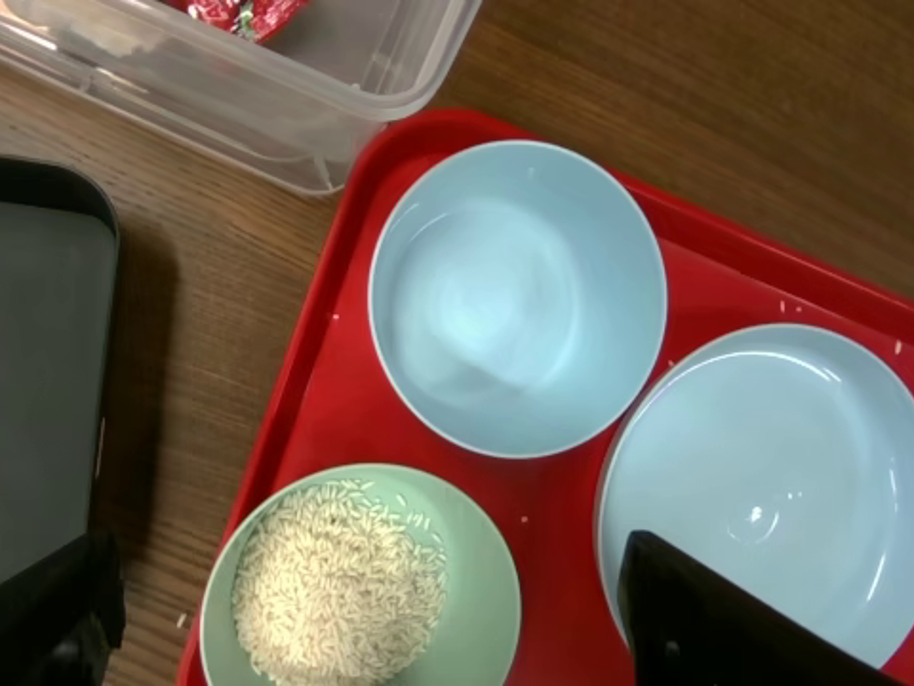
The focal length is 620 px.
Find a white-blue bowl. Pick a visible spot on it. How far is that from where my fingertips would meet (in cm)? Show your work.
Where the fingertips would meet: at (370, 564), depth ≈ 9.5 cm
White-blue bowl: at (516, 294), depth ≈ 27.9 cm
Forward = object depth - fingertip depth = 27.9 - 9.5 = 18.4 cm
Right of the fingertips ≈ 6.4 cm
Down from the fingertips ≈ -5.7 cm
Distance = sqrt(forward^2 + right^2 + down^2) = sqrt(18.4^2 + 6.4^2 + (-5.7)^2) = 20.3 cm
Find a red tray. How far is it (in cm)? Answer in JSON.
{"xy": [741, 282], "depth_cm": 30.0}
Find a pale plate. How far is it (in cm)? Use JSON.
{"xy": [775, 467], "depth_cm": 30.5}
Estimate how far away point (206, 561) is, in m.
0.263
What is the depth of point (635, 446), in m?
0.292
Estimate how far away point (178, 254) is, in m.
0.259
